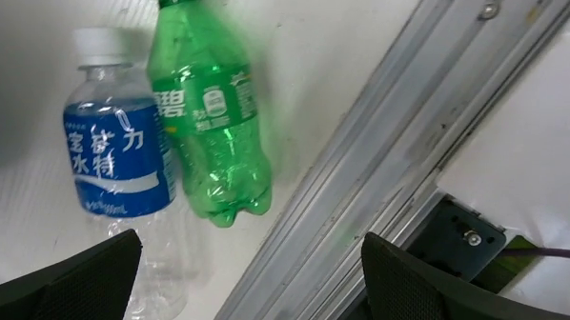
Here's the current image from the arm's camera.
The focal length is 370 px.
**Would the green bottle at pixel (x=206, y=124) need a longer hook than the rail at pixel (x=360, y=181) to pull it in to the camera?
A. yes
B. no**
B.

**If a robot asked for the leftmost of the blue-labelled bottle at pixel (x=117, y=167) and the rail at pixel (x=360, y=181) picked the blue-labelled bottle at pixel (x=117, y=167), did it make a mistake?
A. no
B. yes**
A.

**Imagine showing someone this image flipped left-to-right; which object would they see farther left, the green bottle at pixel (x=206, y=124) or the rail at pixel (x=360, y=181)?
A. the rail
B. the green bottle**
A.

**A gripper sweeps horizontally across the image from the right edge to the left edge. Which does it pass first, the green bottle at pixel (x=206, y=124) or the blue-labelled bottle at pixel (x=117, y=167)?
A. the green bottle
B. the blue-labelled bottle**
A.

